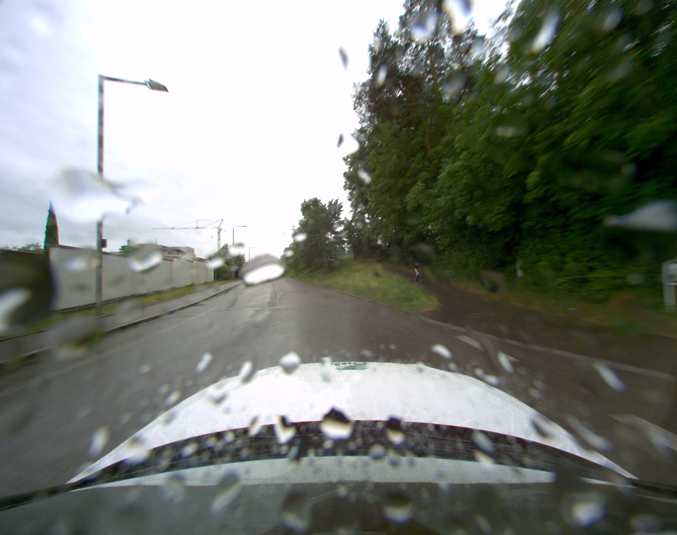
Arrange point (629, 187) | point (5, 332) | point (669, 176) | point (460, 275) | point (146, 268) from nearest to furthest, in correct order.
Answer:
1. point (669, 176)
2. point (629, 187)
3. point (5, 332)
4. point (460, 275)
5. point (146, 268)

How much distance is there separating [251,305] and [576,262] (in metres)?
11.2

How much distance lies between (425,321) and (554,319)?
2.82 m

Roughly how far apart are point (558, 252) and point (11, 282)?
15.7m

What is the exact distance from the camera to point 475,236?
1150 cm

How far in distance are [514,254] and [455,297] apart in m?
3.18

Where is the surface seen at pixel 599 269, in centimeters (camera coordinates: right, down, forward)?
(636, 9, 629)

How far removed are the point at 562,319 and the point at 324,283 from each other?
54.4 ft

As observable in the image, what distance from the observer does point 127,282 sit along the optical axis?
13.1 m

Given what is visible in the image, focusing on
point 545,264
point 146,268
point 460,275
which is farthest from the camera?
point 146,268

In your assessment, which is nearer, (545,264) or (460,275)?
(545,264)

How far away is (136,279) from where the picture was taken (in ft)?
45.2

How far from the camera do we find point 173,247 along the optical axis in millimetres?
66063

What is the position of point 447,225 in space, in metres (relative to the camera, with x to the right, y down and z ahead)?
(4.64, -1.80, 11.25)

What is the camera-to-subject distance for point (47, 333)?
20.7 ft

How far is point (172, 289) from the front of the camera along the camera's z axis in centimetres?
1742

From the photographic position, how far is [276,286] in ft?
72.7

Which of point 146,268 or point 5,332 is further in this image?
point 146,268

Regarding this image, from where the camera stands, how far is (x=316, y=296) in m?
13.1

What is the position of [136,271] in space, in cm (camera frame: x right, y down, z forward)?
(-1123, 29, 1376)

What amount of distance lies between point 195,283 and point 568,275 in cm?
2732

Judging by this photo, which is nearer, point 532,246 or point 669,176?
point 669,176

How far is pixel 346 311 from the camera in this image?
27.6 feet
